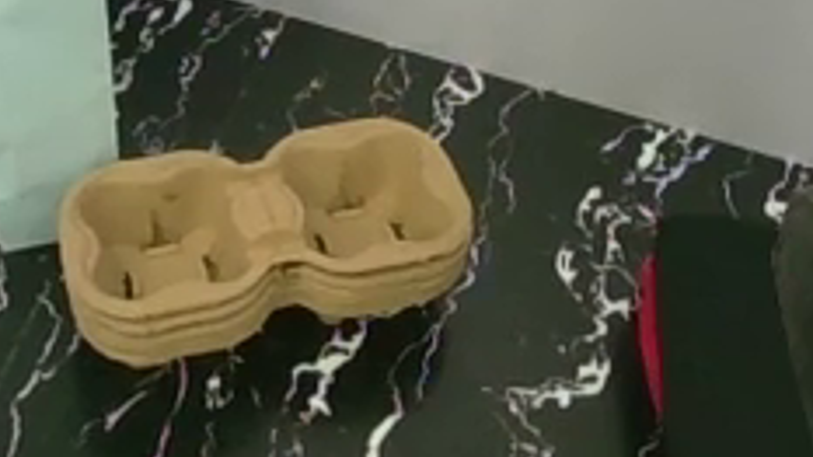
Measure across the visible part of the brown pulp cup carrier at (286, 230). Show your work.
Physical span ≈ 21.2 cm
Edges: (69, 279), (461, 191)
Span in pixels = sqrt((461 - 69)^2 + (279 - 191)^2) = 402 px
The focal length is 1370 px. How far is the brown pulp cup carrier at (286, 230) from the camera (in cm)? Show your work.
Depth = focal length * physical span / span in pixels = 1370 * 21.2 / 402 = 72.2 cm
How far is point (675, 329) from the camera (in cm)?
72.3
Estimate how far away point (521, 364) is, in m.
0.76
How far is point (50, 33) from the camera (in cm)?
66.8
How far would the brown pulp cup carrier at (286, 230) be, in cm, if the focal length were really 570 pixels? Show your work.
Depth = focal length * physical span / span in pixels = 570 * 21.2 / 402 = 30.1 cm
